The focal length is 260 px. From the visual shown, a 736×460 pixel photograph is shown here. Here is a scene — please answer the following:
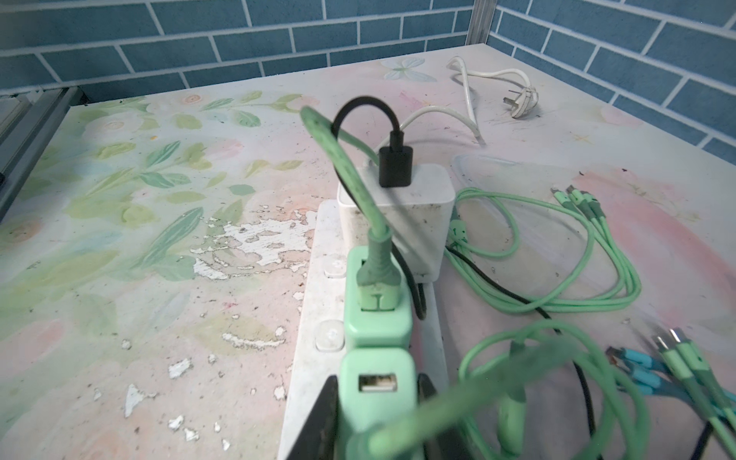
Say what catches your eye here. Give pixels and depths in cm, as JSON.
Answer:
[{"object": "white power strip", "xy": [314, 274], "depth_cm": 16.6}, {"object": "white charger", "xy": [398, 207], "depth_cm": 11.8}, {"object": "mint-green USB charger", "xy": [374, 368], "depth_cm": 8.3}]

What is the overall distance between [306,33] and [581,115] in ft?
1.498

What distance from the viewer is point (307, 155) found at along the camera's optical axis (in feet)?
0.951

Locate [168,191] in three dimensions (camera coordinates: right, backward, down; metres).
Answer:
(-0.201, -0.251, -0.044)

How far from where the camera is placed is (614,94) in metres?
0.401

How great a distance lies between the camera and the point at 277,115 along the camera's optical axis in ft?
1.137

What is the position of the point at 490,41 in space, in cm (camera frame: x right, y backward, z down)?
(25.6, -57.2, -41.2)

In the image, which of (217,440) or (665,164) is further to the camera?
(665,164)

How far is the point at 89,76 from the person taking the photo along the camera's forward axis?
388 mm

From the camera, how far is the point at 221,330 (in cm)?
17.0

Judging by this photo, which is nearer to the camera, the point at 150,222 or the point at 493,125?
the point at 150,222

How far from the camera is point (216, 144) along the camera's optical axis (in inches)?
11.89

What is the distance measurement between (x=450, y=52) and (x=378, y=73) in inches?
6.88

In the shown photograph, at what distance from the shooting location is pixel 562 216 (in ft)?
0.781

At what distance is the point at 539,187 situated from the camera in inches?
10.35

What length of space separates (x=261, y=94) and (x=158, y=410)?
0.382 m

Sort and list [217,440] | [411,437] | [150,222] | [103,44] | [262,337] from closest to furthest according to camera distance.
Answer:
1. [411,437]
2. [217,440]
3. [262,337]
4. [150,222]
5. [103,44]

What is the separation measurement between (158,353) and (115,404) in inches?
1.09
